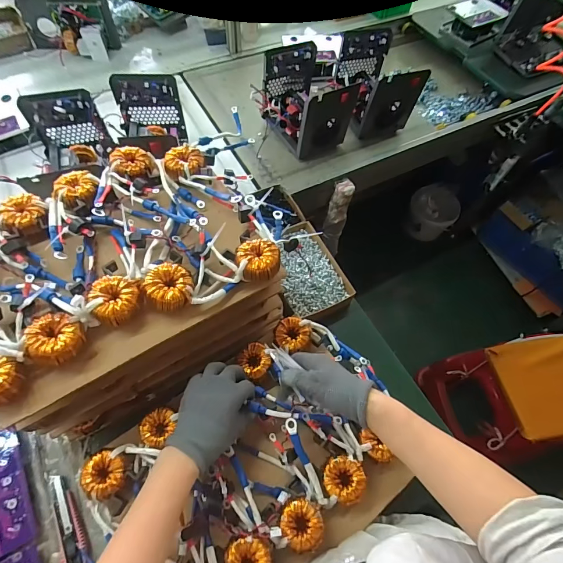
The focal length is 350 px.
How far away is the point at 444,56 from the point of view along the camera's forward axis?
1.26 m

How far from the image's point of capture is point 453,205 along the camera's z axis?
1.57 meters

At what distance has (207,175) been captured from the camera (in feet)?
1.85

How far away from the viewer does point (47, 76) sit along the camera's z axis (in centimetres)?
109.4

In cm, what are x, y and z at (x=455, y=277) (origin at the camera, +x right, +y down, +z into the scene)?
(86.1, -2.2, 170.6)

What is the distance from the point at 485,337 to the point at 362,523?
4.982 ft

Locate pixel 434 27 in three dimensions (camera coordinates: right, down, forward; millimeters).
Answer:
(564, -938, 1275)

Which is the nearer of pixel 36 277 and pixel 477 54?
pixel 36 277

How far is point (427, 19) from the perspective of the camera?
4.213ft

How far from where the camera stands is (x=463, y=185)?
1.50 metres

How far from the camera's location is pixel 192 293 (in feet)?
1.50

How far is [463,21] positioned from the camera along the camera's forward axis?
3.987 ft

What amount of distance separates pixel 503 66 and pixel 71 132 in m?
1.37

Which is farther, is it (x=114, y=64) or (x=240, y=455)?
(x=114, y=64)

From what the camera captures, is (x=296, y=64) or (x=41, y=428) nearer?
(x=41, y=428)

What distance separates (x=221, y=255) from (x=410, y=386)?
0.45m

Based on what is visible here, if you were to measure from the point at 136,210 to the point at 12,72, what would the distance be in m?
1.02

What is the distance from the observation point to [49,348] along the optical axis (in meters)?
0.39

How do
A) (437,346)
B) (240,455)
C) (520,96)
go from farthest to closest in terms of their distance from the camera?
(437,346) > (520,96) > (240,455)

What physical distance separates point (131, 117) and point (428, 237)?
1384 mm

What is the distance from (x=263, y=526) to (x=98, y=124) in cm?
86.8

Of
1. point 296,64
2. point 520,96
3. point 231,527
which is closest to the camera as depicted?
point 231,527

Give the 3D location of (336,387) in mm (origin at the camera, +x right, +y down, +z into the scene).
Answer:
(67, 129, 420)
